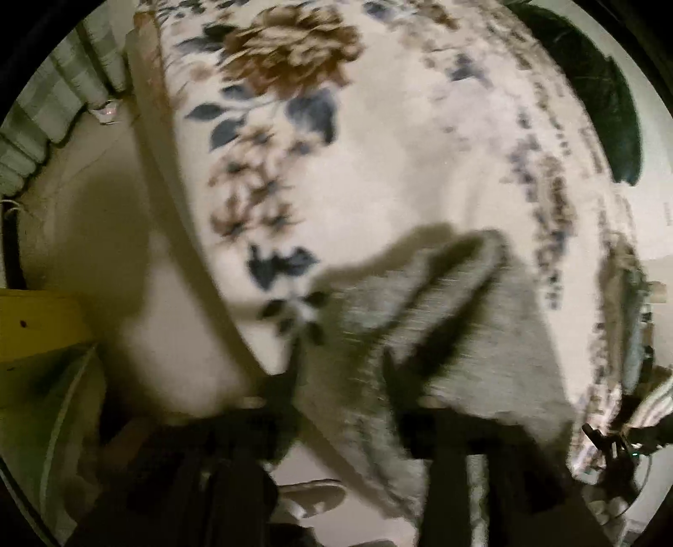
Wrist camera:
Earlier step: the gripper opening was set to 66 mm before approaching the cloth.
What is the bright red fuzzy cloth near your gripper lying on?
The fuzzy cloth is grey, not red; it's on the floral cover.

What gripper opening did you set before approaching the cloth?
66 mm

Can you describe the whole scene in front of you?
My dark gripper is over a fuzzy grey cloth lying on a pale cover printed with brown flowers and blue-grey leaves. Pale floor shows on the left, with pleated fabric hanging beyond it and a yellow object near the edge. Footwear is visible at the bottom, and something dark green sits at the top right.

Tell me the distance from the camera to the slipper at (x=311, y=497). I need it in cm. No need to be exact.
58

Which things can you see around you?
Floral cover, grey cloth, pleated fabric, yellow object, footwear, dark green item, gripper fingers.

